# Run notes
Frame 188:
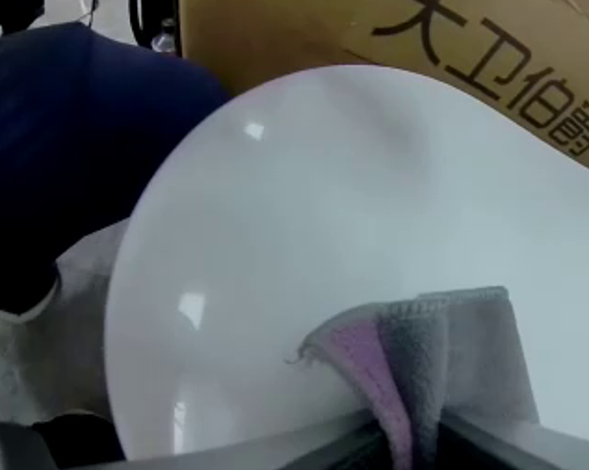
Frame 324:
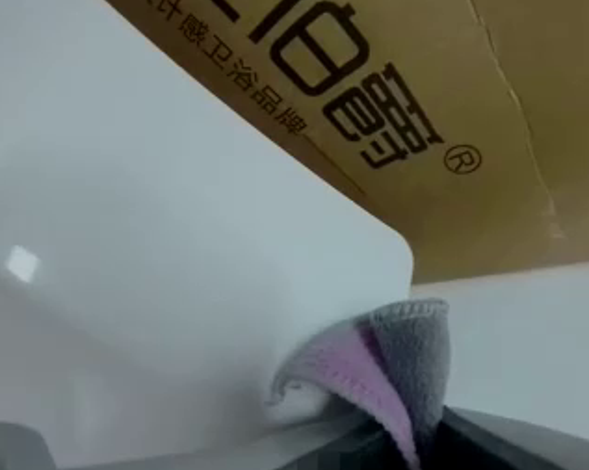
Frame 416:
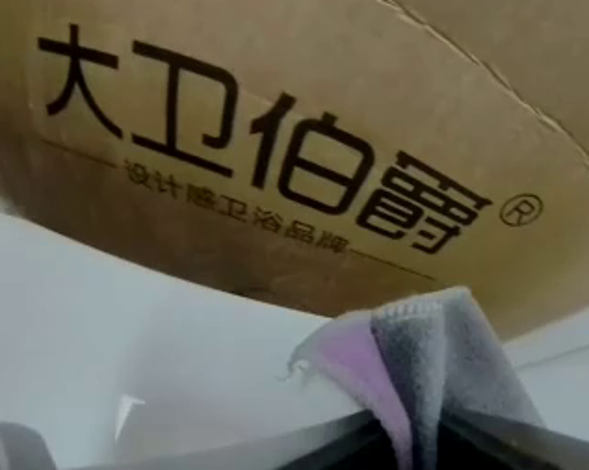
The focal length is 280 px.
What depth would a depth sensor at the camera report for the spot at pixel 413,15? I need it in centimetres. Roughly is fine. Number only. 11
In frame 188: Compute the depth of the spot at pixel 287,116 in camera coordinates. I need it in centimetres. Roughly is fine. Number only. 16
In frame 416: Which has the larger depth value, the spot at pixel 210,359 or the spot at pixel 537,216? spot at pixel 537,216
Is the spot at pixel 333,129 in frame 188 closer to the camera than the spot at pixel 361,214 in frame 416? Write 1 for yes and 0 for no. 1
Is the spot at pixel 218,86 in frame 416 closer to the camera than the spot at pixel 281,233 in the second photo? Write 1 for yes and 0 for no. 0
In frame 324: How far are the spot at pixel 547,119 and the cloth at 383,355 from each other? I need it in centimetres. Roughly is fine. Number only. 21
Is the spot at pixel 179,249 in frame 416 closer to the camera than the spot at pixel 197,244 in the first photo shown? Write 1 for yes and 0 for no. 0
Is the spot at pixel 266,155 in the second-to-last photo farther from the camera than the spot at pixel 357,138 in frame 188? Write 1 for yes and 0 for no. 0
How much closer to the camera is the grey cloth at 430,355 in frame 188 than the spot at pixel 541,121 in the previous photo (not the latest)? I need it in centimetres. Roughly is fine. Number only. 7
